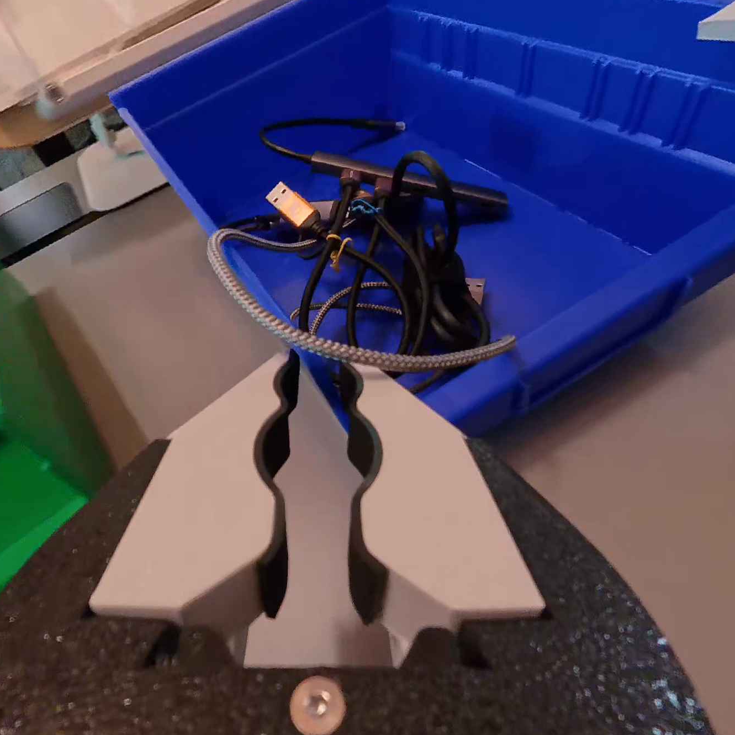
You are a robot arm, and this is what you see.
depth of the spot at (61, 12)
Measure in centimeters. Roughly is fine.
Maybe 29 cm.
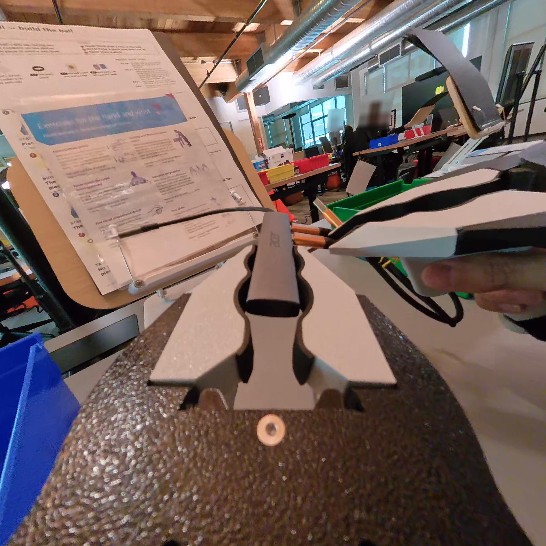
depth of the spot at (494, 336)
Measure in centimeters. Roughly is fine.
Maybe 23 cm.
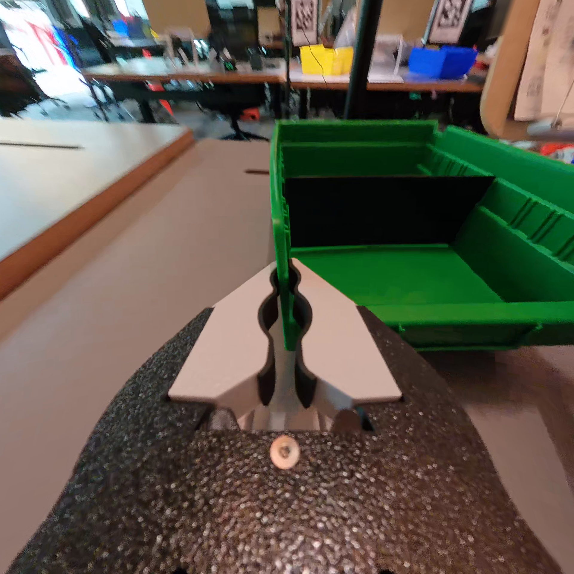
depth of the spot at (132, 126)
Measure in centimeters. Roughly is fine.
Maybe 56 cm.
